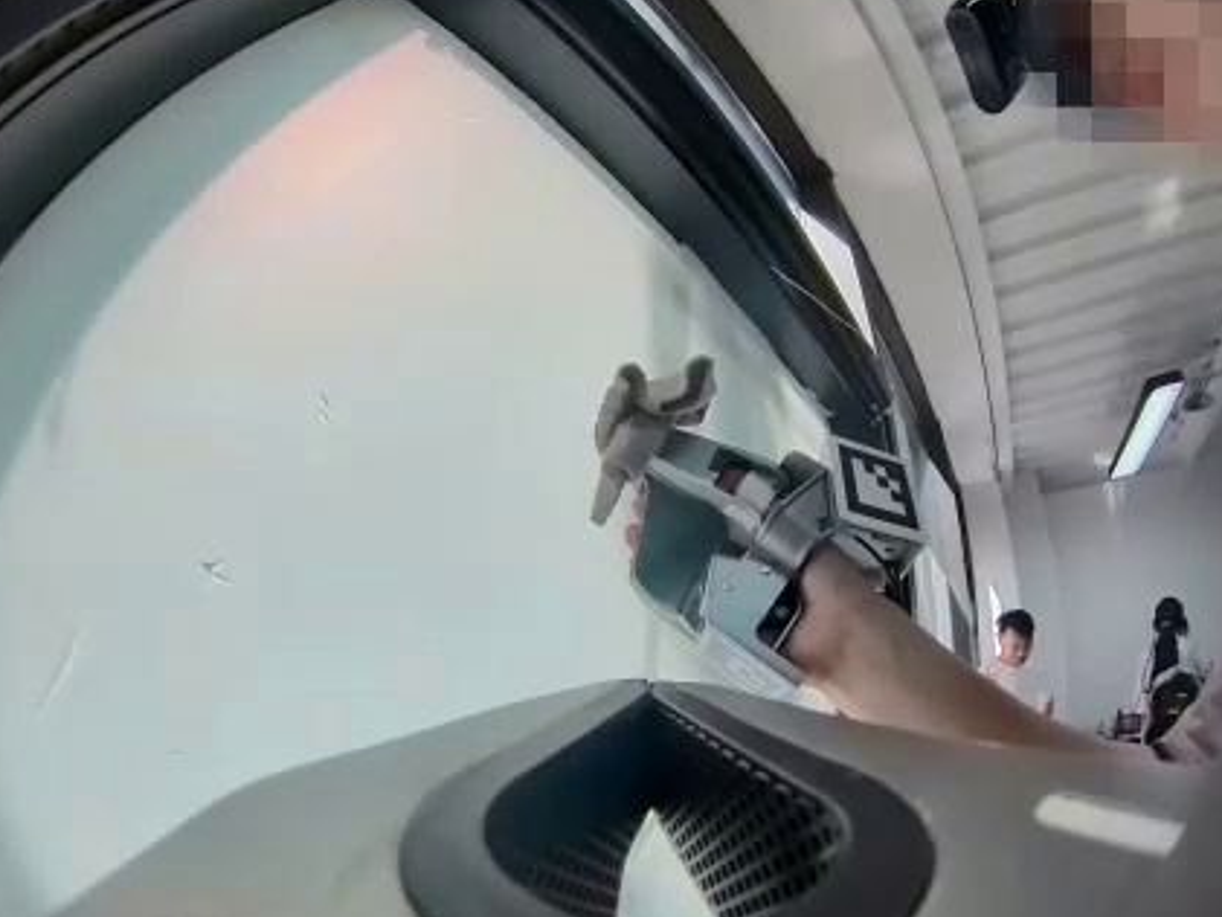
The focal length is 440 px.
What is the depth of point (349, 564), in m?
0.174
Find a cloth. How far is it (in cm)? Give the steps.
Position in the image: (637, 422)
Endpoints: (607, 395), (661, 447)
Size in pixels = sqrt((661 - 607)^2 + (447 - 395)^2) = 75 px
Actual size: about 4.4 cm
Distance from the camera = focal length * actual size / size in pixels = 440 * 4.4 / 75 = 25.8 cm
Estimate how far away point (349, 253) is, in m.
0.196
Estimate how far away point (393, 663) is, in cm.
17.8
